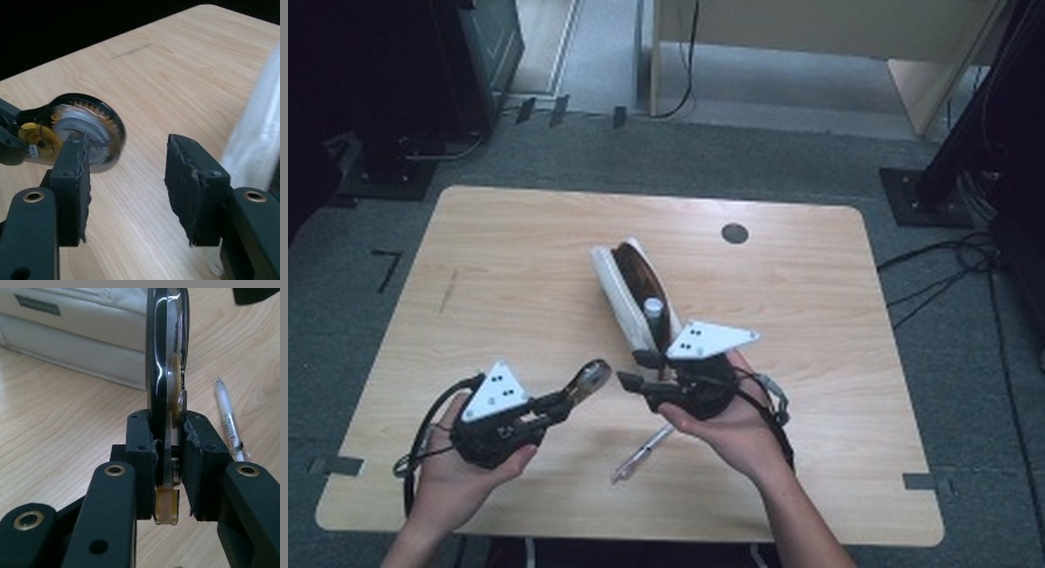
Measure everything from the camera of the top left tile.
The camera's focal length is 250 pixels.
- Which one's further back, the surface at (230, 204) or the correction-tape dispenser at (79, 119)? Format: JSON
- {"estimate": "correction-tape dispenser at (79, 119)"}
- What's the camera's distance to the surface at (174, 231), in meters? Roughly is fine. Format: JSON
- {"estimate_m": 0.23}
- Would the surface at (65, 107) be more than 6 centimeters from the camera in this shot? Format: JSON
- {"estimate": true}
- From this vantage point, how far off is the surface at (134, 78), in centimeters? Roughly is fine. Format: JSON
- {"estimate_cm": 39}
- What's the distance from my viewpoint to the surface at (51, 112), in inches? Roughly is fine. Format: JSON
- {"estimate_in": 5}
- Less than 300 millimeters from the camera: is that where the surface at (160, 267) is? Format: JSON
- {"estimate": true}
